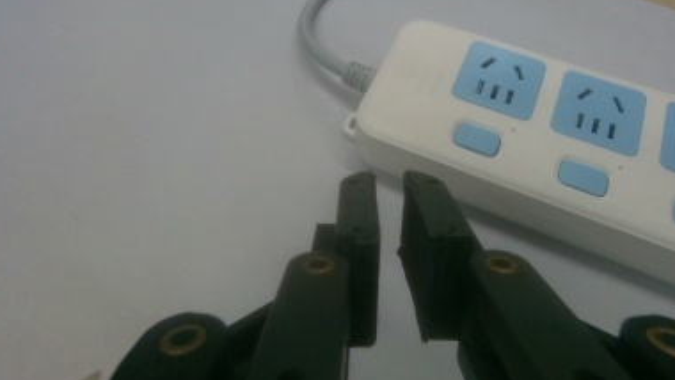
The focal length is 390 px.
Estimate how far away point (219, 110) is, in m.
0.198
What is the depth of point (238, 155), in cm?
18.7
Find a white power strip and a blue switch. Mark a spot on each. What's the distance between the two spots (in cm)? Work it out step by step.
White power strip: pixel (547, 132), depth ≈ 15.4 cm
Blue switch: pixel (475, 139), depth ≈ 15.4 cm
Offset across the image ≈ 3.0 cm
Depth offset = 15.4 − 15.4 = 0.0 cm
Straight-line distance = √(offset across the image² + depth offset²) = √(3.0² + 0.0²) = 3.0 cm
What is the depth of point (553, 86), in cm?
16.4
